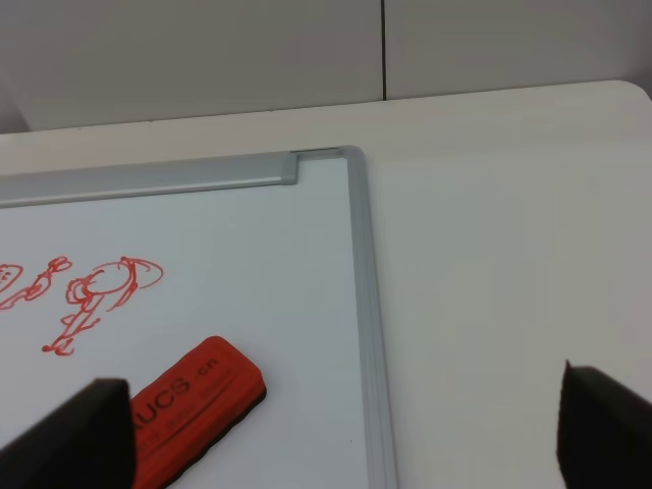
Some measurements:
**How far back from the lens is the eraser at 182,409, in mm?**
407

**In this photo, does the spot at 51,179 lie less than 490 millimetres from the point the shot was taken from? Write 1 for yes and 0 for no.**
0

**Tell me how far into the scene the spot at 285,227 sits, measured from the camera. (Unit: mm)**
555

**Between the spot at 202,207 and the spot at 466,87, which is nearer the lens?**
spot at 202,207

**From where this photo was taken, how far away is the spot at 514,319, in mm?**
466

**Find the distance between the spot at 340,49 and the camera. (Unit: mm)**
659

